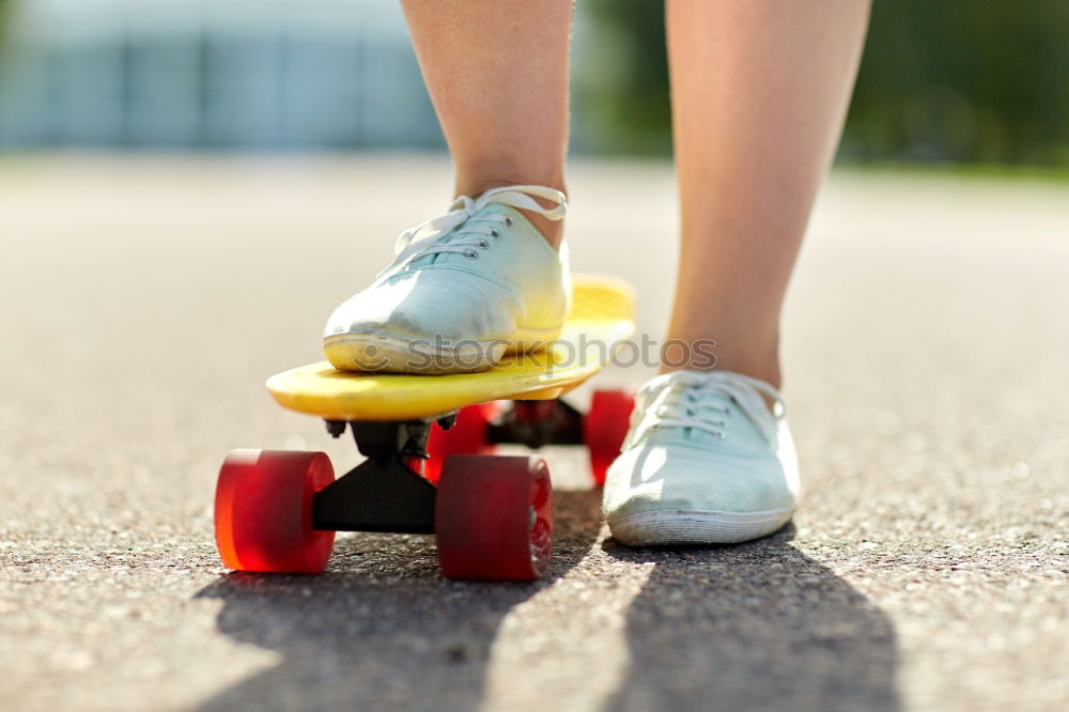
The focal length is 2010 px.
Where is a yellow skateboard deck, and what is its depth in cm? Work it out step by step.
Location: (463, 390)
Opposite edges: (283, 406), (633, 326)
Span in pixels = √((633 - 283)² + (406 - 326)²) = 359 px
Real span ≈ 18.7 cm
Distance from the camera = focal length × real span / span in pixels = 2010 × 18.7 / 359 = 104.7 cm
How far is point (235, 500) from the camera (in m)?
1.044
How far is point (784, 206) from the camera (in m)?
1.189
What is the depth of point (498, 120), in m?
1.166
